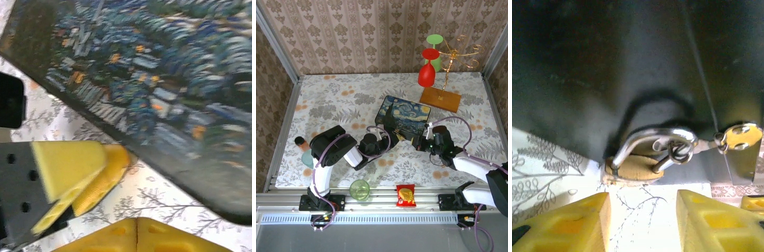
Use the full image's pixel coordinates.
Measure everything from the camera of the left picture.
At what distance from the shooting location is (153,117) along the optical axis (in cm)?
8.0

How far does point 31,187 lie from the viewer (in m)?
0.134

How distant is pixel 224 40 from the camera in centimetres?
6.8

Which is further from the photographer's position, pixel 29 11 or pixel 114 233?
pixel 29 11

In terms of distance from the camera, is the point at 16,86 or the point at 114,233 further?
the point at 16,86

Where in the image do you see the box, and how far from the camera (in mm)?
(196, 76), 72 mm

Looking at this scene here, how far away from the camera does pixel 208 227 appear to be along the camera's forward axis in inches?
5.65

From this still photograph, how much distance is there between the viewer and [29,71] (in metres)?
0.161

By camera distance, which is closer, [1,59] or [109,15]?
[109,15]

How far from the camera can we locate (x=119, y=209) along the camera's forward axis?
195mm

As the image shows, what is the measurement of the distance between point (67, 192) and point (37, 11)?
0.124m

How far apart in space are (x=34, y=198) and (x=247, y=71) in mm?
118

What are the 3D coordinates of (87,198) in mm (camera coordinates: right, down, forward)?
(-27, 52, 179)

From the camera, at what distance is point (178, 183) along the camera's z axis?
70 mm

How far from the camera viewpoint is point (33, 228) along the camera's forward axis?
0.439ft

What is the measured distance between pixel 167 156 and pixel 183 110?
0.014 meters

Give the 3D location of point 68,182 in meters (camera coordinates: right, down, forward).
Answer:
(-0.031, 0.030, 0.134)

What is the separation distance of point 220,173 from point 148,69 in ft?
0.141
